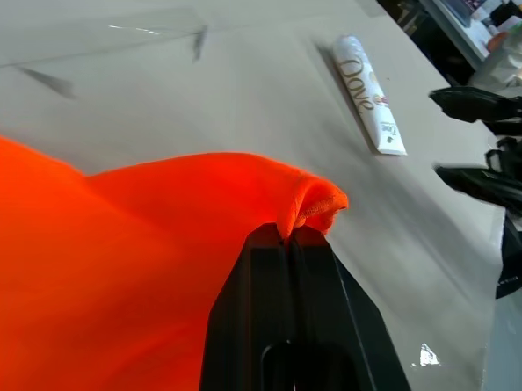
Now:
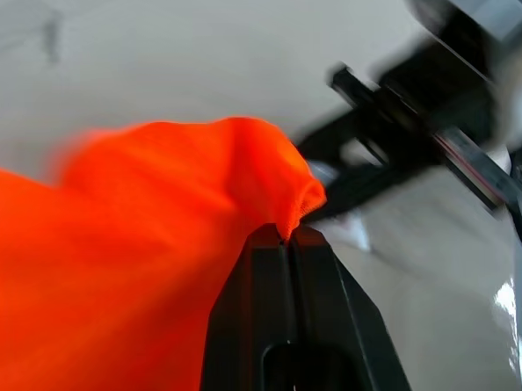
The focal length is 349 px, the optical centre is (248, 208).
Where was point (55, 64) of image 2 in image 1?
[197, 60]
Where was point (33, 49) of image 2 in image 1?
[184, 44]
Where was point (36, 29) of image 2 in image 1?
[188, 31]
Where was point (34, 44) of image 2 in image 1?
[185, 41]
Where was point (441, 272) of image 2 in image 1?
[433, 317]
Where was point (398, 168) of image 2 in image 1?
moved
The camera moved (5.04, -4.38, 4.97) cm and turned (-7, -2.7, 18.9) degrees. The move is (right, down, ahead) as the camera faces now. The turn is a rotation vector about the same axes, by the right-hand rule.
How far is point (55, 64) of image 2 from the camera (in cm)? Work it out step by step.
In image 1: (197, 60)
Lens distortion: small
Corrected for the turn = (197, 60) rotated by (7, 2.7, -18.9) degrees = (156, 33)
Parallax in x = 156 - 55 = 101 px
Pixels from centre = 156 - 248 = -92 px
Depth = (focal length * move right - pixels from centre * move ahead) / parallax = (349 * 5.04 - (-92) * 4.97) / 101 = (1758.96 - (-457.24)) / 101 = 2216.2 / 101 = 21.9 cm
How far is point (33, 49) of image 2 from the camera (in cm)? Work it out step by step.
In image 1: (184, 44)
Lens distortion: small
Corrected for the turn = (184, 44) rotated by (7, 2.7, -18.9) degrees = (138, 21)
Parallax in x = 138 - 33 = 105 px
Pixels from centre = 138 - 248 = -110 px
Depth = (focal length * move right - pixels from centre * move ahead) / parallax = (349 * 5.04 - (-110) * 4.97) / 105 = (1758.96 - (-546.7)) / 105 = 2305.66 / 105 = 22.0 cm
